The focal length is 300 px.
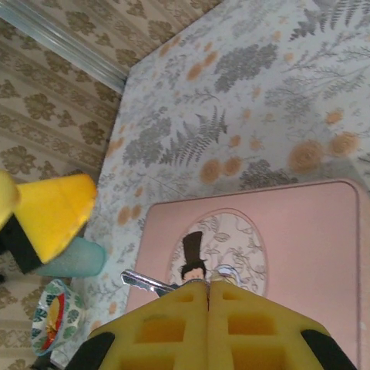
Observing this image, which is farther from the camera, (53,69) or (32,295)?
(53,69)

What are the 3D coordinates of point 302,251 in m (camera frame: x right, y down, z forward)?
(0.084, 0.047, 0.209)

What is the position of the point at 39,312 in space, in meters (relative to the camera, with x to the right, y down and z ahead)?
(-0.271, 0.238, 0.574)

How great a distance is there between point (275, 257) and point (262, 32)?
15.28 inches

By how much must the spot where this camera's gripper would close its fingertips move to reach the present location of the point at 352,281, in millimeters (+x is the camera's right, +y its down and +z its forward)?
(97, 24, 85)

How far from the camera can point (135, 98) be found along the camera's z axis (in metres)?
0.73

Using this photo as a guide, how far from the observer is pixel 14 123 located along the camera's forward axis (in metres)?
0.69

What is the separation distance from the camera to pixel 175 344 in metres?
0.06

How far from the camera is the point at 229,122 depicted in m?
0.45

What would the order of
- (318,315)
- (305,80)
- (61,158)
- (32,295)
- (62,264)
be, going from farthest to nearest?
1. (61,158)
2. (32,295)
3. (62,264)
4. (305,80)
5. (318,315)

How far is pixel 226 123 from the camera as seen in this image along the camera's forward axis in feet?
1.49

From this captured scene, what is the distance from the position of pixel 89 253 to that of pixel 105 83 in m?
0.52

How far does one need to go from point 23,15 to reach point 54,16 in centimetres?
6.7

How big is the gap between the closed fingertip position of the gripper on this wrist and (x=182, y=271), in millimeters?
201

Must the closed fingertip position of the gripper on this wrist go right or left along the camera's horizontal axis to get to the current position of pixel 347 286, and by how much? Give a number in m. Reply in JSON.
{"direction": "right", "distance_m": 0.094}

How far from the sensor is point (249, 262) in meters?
0.24

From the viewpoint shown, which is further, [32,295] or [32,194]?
[32,295]

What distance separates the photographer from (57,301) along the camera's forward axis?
0.54 m

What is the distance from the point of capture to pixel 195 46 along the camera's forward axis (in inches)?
23.95

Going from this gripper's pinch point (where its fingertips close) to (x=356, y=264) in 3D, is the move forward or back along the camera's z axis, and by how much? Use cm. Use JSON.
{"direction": "forward", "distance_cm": 8.7}

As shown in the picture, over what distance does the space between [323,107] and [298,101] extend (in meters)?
0.04

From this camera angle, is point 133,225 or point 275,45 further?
point 133,225

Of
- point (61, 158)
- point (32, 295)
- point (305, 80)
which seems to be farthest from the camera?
point (61, 158)

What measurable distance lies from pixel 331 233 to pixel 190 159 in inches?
12.25

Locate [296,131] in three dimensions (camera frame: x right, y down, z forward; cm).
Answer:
(13.4, -6.5, 35.4)

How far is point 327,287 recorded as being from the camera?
18.8cm
